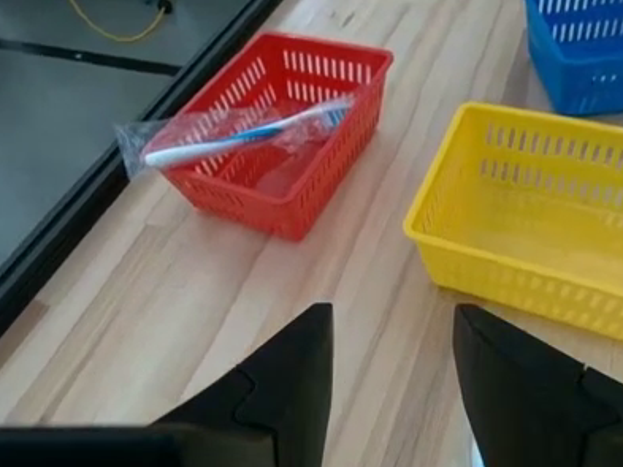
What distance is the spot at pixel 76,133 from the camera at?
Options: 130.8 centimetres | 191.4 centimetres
191.4 centimetres
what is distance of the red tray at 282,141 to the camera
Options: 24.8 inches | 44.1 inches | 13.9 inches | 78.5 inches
13.9 inches
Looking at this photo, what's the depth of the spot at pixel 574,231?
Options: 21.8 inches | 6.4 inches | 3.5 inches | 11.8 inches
11.8 inches
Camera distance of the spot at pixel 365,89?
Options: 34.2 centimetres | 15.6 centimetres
34.2 centimetres
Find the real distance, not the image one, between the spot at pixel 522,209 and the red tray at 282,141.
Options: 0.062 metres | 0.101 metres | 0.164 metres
0.164 metres
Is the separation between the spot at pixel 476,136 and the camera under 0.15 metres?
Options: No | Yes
No
